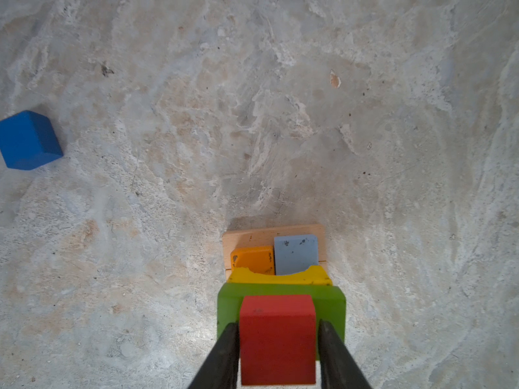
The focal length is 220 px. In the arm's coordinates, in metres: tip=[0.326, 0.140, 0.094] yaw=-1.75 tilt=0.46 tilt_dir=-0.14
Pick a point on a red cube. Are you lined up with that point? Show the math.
Red cube: pixel (277, 345)
Spot straight below the gripper: (276, 335)
Error right in the picture ≈ 0.000 m
Error up in the picture ≈ 0.000 m
Picture right, in the arm's axes = (cos(yaw), sin(yaw)) = (cos(-1.75), sin(-1.75)) = (-0.178, -0.984)
Picture up, in the arm's axes = (-sin(yaw), cos(yaw)) = (0.984, -0.178)
Move = error right × picture right + error up × picture up = 0.000 × (-0.178, -0.984) + 0.000 × (0.984, -0.178) = (0.000, 0.000) m
New position = tip + move = (0.326, 0.140) + (0.000, 0.000) = (0.326, 0.140) m
Distance to move = √(0.000² + 0.000²) = 0.000 m
Lined up (within 0.02 m)? 0.000 < 0.02, so yes
